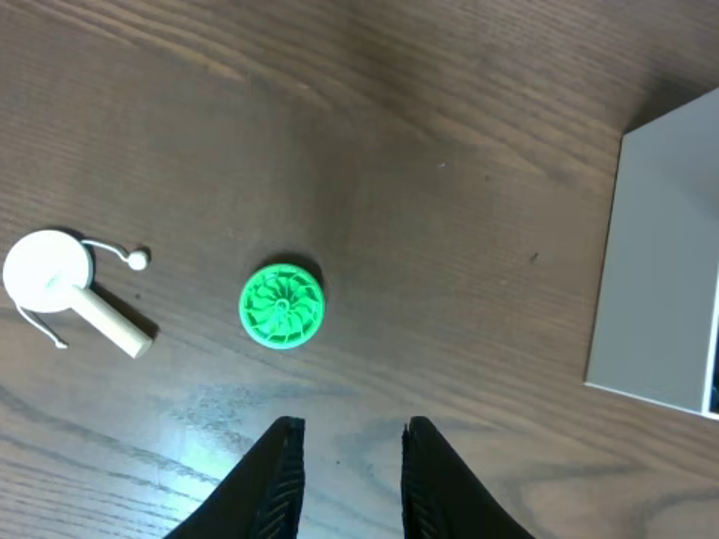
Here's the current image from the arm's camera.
Is nudging the wooden handle seen at x=93, y=309 to the right in the camera frame the way to close the gap between it and the gripper?
A) no
B) yes
B
Which of the wooden handle seen at x=93, y=309 or the green round toy seen at x=283, y=298 could be slid left, as the camera sees it, without getting any closer to the other?
A) the green round toy
B) the wooden handle
B
